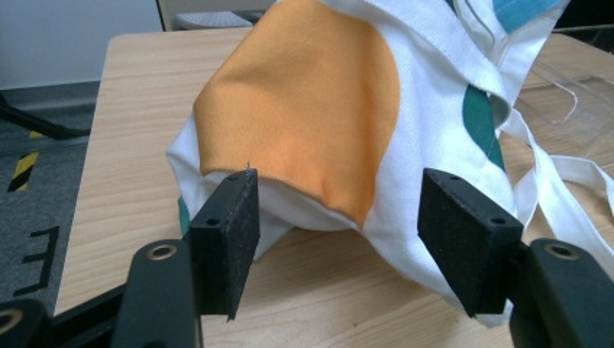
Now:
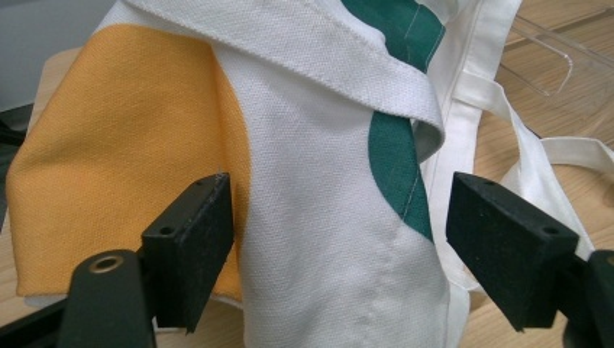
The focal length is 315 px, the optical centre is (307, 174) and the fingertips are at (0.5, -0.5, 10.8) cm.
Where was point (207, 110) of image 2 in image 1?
[349, 68]
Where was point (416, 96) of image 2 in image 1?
[494, 81]
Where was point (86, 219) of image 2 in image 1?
[259, 125]
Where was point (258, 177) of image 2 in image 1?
[405, 106]
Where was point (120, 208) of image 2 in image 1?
[278, 124]
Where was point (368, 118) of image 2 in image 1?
[463, 89]
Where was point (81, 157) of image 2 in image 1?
[259, 82]
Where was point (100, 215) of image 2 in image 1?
[267, 125]
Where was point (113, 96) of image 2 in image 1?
[290, 43]
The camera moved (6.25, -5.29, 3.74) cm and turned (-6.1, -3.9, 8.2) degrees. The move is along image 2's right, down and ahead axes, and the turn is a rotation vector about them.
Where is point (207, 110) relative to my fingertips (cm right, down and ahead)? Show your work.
Match in image 1: (349, 68)
Lens distortion: small
With the camera's turn undone = (349, 68) rotated by (6.1, 3.9, -8.2) degrees = (354, 21)
Disparity in x = 354 − 207 = 147 px
Pixels from centre = 354 − 307 = 47 px
Depth = (focal length × move right − pixels from centre × move ahead) / disparity = (315 × 6.25 − 47 × 3.74) / 147 = (1968.75 − 175.78) / 147 = 1792.97 / 147 = 12.2 cm
Right of the camera = (x − centre x) × depth / focal length = (207 − 307) × 12.2 / 315 = -3.9 cm
Down from the camera = (y − centre y) × depth / focal length = (110 − 174) × 12.2 / 315 = -2.5 cm
Offset = (right, down, depth) − fingertips = (-3.9, -2.5, 12.2) − (0.5, -0.5, 10.8) = (-4.4, -2.0, 1.4) cm
If I closed now, would that point be between the fingertips? no
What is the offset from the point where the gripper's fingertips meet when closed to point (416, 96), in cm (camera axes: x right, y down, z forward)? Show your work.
Match in image 1: (494, 81)
Lens distortion: small
With the camera's turn undone = (494, 81) rotated by (6.1, 3.9, -8.2) degrees = (514, 8)
Disparity in x = 514 − 416 = 98 px
Pixels from centre = 514 − 307 = 207 px
Depth = (focal length × move right − pixels from centre × move ahead) / disparity = (315 × 6.25 − 207 × 3.74) / 98 = (1968.75 − 774.18) / 98 = 1194.57 / 98 = 12.2 cm
Right of the camera = (x − centre x) × depth / focal length = (416 − 307) × 12.2 / 315 = 4.2 cm
Down from the camera = (y − centre y) × depth / focal length = (96 − 174) × 12.2 / 315 = -3.0 cm
Offset = (right, down, depth) − fingertips = (4.2, -3.0, 12.2) − (0.5, -0.5, 10.8) = (3.7, -2.5, 1.4) cm
If I closed now, would that point be between the fingertips? no
